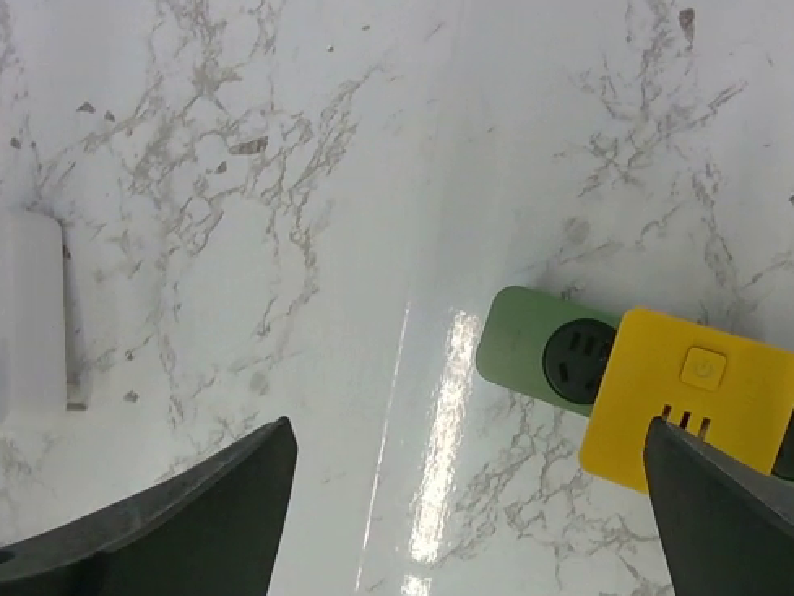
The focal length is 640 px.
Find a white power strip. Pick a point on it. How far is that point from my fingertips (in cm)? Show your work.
Where the fingertips would meet: at (467, 437), depth ≈ 14.9 cm
White power strip: at (12, 270), depth ≈ 36.5 cm
Ahead = object depth - fingertip depth = 36.5 - 14.9 = 21.6 cm
Right of the fingertips ≈ -26.7 cm
Down from the fingertips ≈ -6.6 cm
Total distance = sqrt(ahead^2 + right^2 + down^2) = sqrt(21.6^2 + (-26.7)^2 + (-6.6)^2) = 35.0 cm
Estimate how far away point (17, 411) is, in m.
0.349
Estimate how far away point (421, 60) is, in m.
0.328
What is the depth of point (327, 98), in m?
0.345
